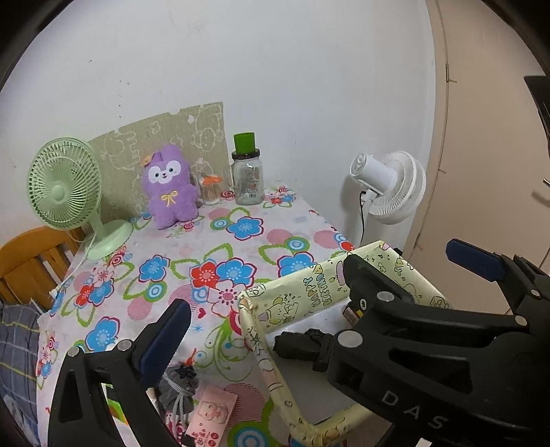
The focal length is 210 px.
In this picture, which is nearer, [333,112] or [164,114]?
[164,114]

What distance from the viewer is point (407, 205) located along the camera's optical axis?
1.960ft

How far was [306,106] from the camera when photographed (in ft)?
1.935

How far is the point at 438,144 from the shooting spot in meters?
0.792

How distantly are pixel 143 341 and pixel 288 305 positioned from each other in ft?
0.590

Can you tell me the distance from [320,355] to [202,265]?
0.271 m

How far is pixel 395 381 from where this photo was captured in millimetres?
39

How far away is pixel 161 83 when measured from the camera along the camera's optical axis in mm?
391

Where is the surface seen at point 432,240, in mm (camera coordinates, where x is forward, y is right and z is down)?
(1017, 926, -1)

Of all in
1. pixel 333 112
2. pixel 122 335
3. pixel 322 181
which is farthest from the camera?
pixel 322 181

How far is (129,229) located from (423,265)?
152.3cm

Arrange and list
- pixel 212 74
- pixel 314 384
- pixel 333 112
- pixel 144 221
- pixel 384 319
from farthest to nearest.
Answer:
pixel 333 112
pixel 144 221
pixel 212 74
pixel 314 384
pixel 384 319

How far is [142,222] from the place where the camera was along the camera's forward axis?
0.529 m

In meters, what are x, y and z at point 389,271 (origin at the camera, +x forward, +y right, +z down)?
(0.242, 0.143, 0.039)

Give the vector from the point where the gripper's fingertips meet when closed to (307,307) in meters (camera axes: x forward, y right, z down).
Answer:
(0.116, 0.036, 0.046)

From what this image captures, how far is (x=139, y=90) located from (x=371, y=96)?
80.4 centimetres

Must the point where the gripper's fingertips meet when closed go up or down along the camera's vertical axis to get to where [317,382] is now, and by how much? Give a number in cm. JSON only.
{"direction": "down", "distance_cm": 12.7}

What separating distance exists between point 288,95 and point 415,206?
0.543m

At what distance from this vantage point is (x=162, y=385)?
0.565 ft

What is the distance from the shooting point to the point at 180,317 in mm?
97

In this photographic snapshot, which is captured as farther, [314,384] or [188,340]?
[188,340]

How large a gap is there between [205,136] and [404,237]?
133.1 cm

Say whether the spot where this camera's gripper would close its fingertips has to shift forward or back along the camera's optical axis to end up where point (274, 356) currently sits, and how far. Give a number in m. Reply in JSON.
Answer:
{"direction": "forward", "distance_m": 0.097}

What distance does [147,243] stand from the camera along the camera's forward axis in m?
0.442

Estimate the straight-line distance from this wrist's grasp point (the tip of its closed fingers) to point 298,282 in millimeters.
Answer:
91

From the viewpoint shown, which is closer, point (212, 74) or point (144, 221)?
point (212, 74)

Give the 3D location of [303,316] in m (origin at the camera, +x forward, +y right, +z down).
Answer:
(0.256, 0.033, 0.097)
